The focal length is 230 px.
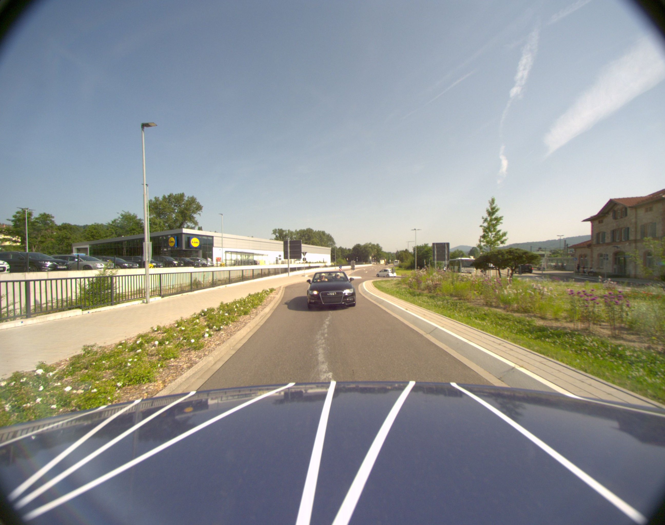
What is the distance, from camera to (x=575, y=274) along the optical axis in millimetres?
34409

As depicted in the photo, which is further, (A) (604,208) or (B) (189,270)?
(A) (604,208)

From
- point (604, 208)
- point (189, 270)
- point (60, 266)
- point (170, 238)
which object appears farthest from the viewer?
point (170, 238)

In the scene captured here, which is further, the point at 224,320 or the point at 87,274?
the point at 87,274

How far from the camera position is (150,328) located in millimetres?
6959

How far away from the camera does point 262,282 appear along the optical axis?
23.5 m

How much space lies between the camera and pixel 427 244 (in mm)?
59686

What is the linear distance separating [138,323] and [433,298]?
36.7 feet

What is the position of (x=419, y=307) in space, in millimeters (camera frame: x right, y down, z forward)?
(3073, 1516, 8350)

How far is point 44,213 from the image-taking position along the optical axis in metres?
60.3

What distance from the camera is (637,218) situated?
27.6 meters

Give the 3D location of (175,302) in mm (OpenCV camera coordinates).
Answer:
(-7854, 1848, 11593)

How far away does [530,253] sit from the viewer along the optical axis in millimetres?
11210

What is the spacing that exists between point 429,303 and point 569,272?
45895mm

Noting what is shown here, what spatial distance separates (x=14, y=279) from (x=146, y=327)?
42.0ft

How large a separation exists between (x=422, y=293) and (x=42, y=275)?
2189 centimetres

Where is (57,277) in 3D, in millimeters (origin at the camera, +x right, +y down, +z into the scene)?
(-17125, 769, 14473)

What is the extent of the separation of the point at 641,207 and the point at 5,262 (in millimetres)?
55215

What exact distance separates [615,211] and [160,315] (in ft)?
164

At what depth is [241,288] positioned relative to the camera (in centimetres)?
1785

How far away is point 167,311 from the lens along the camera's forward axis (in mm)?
9451

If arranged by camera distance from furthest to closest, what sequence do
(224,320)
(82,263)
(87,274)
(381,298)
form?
(82,263) > (87,274) > (381,298) > (224,320)

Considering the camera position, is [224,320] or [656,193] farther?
[656,193]
